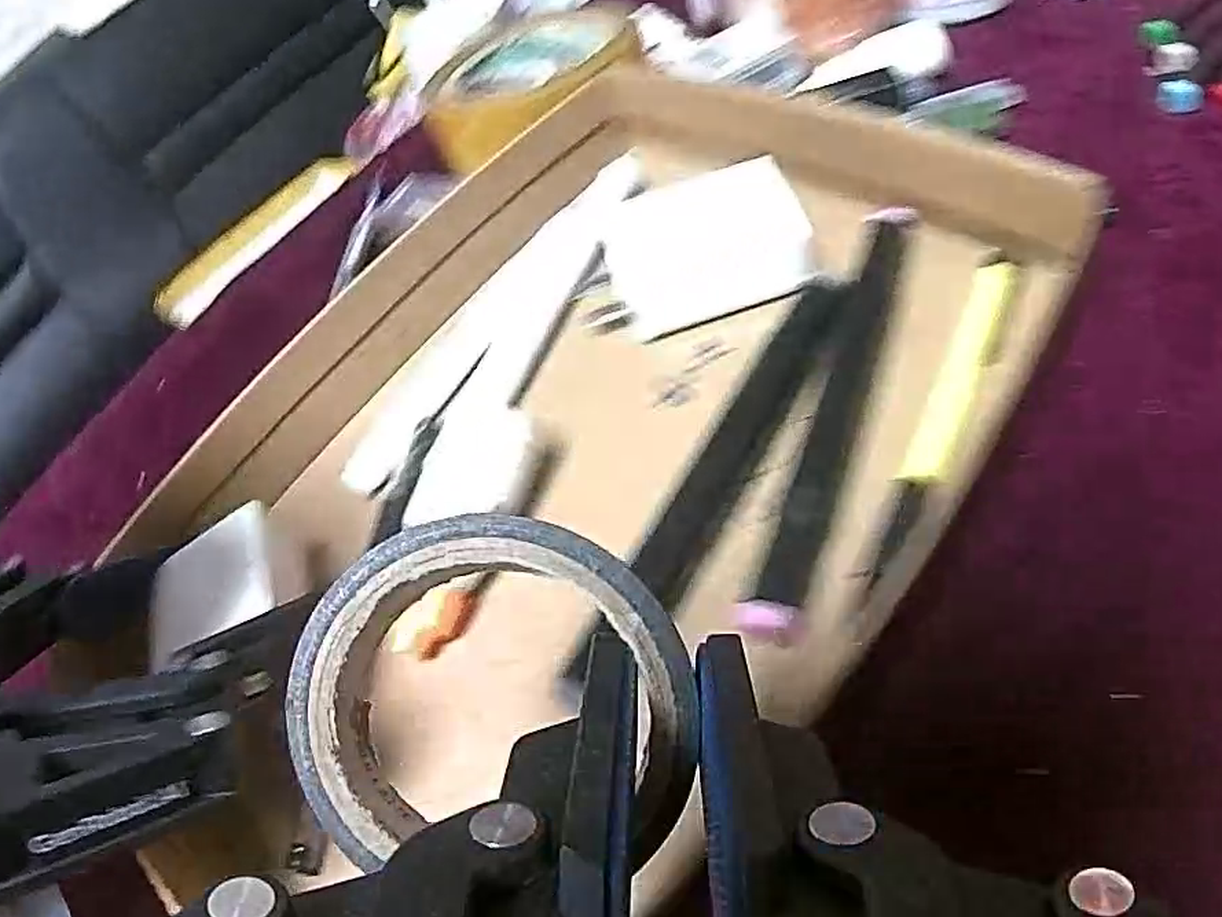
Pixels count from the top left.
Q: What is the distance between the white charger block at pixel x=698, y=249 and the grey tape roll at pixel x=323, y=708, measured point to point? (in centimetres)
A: roughly 18.4cm
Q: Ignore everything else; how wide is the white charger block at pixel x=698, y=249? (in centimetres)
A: roughly 6.3cm
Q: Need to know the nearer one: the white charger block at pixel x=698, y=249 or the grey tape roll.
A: the grey tape roll
